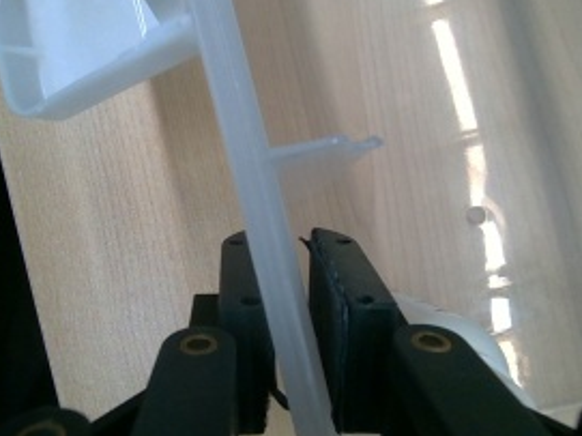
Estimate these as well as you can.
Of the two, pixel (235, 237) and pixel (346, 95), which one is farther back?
pixel (346, 95)
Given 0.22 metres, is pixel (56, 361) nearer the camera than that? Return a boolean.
true
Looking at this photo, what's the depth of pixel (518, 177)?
0.167 metres
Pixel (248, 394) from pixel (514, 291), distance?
0.122 metres
